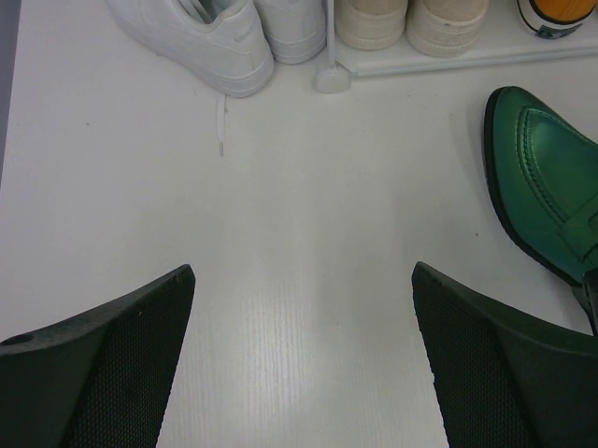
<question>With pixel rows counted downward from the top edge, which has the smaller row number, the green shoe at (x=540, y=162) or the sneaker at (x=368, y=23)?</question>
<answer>The sneaker</answer>
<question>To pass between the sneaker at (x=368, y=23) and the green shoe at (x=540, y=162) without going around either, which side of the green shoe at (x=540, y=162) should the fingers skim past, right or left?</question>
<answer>Left</answer>
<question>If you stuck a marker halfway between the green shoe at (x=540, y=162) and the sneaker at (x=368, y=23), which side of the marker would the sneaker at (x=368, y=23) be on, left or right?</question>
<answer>Left</answer>
